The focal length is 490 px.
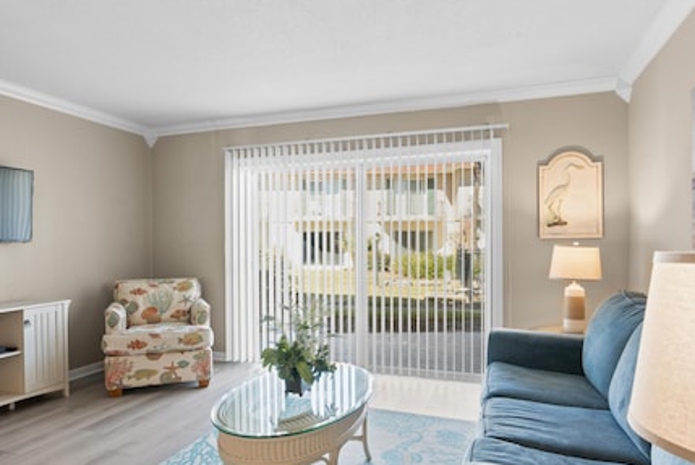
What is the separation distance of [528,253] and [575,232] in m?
0.39

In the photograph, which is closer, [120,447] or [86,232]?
[120,447]

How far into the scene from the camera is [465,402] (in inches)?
148

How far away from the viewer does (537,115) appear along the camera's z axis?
4.18m

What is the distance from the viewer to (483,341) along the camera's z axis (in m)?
4.26

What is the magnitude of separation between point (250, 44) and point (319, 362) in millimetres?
2012

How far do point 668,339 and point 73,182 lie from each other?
4812mm

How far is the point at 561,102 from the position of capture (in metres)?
4.13

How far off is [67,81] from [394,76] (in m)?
2.52

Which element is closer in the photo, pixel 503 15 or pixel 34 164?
pixel 503 15

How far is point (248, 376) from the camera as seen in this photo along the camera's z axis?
4.45 meters

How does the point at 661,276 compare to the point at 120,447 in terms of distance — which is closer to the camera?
the point at 661,276

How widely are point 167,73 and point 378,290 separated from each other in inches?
98.2

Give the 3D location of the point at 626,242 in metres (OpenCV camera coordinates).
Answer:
(2.15, 0.08, 3.94)

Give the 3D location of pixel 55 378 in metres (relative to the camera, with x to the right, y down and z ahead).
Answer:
(-2.32, 1.16, 3.77)

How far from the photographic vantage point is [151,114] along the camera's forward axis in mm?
4784

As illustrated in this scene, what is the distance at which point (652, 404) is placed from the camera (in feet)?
2.28

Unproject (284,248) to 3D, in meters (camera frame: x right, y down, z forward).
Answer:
(-0.63, 0.16, 4.82)

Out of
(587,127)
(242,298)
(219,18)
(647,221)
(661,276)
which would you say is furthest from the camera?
(242,298)

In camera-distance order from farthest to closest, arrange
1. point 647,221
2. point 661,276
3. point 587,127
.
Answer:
point 587,127 > point 647,221 > point 661,276

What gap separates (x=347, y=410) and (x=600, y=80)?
326 centimetres

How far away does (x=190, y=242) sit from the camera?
5210 mm

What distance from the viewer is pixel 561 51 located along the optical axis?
3409 millimetres
